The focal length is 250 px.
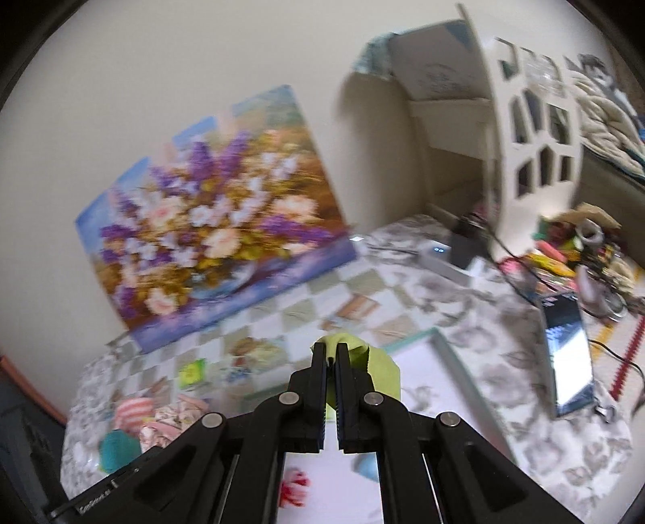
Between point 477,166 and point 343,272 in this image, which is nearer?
point 343,272

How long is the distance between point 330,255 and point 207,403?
0.370m

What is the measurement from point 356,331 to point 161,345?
0.480 metres

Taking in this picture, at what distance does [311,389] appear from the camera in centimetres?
8.6

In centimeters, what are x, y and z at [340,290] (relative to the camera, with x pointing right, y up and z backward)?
(2.6, -1.2, -46.0)

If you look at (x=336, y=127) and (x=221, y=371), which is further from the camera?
(x=336, y=127)

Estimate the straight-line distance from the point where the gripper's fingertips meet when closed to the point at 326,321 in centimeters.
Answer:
28.9

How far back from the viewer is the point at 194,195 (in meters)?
0.412

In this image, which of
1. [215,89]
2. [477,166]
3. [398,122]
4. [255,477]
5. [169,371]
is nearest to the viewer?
[255,477]

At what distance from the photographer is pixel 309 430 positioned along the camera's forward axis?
0.224 ft

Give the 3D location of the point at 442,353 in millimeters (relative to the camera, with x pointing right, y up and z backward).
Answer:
(157, -95, -303)

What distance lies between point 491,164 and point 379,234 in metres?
0.302

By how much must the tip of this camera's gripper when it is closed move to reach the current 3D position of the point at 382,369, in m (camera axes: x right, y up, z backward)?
(0.033, -0.016, -0.015)

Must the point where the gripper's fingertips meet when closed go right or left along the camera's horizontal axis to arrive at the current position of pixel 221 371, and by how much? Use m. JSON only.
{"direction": "left", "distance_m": 0.192}

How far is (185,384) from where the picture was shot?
0.369 metres

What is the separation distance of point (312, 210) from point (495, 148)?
36.9 cm

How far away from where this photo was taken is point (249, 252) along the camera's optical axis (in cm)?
47.4

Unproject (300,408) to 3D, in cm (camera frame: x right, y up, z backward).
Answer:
(-0.9, -4.2, -7.6)

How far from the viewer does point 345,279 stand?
0.475m

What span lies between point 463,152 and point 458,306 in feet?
1.019

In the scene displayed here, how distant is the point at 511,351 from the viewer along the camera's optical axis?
10.38 inches

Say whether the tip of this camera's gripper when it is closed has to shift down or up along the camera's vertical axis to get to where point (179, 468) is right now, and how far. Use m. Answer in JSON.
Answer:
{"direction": "down", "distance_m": 0.017}

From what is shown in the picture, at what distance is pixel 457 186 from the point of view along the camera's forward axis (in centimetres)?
59.3

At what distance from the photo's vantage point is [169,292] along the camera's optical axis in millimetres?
466

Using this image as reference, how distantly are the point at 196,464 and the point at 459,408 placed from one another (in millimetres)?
295

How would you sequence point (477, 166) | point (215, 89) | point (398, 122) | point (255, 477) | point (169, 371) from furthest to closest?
point (477, 166) > point (398, 122) > point (169, 371) > point (215, 89) > point (255, 477)

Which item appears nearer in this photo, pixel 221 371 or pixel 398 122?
pixel 221 371
